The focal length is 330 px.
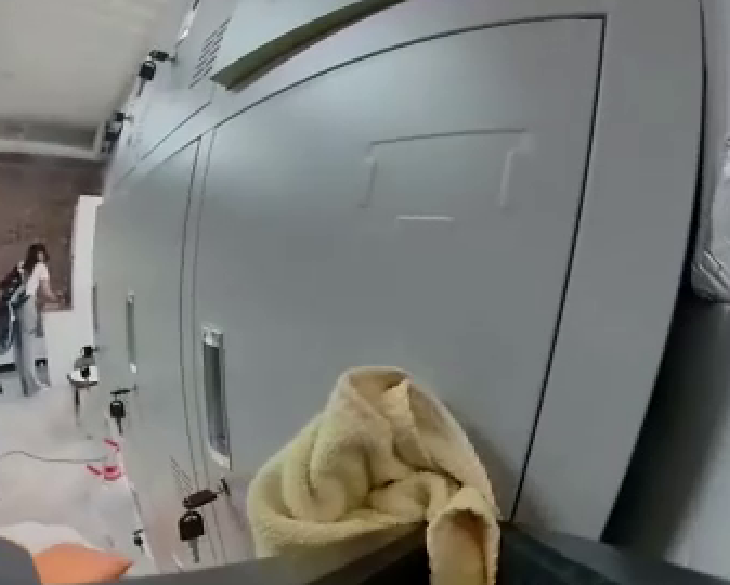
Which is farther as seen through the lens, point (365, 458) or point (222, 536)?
point (222, 536)

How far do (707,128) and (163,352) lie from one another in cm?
45.5

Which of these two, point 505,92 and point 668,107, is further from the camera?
point 505,92

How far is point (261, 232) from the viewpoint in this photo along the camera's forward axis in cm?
19.5

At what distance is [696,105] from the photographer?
0.059 m

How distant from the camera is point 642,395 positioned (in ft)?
0.214

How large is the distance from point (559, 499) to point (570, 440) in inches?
0.86

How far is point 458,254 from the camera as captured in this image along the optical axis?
109 millimetres

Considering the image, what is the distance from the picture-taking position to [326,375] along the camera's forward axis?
153 mm

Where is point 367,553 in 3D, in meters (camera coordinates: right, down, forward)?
(-0.004, 0.068, 0.072)

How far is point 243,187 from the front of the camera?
8.40 inches

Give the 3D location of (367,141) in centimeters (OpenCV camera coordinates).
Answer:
(-0.1, -6.4, 14.1)

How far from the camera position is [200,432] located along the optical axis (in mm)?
273

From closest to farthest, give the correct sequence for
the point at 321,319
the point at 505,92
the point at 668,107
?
1. the point at 668,107
2. the point at 505,92
3. the point at 321,319

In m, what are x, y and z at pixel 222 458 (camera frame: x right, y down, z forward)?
(-0.121, 0.125, 0.245)

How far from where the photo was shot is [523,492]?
0.086m

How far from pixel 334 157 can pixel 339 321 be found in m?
0.075

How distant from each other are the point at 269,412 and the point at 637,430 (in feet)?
0.606

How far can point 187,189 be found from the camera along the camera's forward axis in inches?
11.37

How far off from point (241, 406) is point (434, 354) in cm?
15.6

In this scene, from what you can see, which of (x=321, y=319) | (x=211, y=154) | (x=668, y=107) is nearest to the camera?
(x=668, y=107)

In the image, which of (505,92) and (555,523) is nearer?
(555,523)

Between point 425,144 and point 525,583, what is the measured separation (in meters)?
0.150
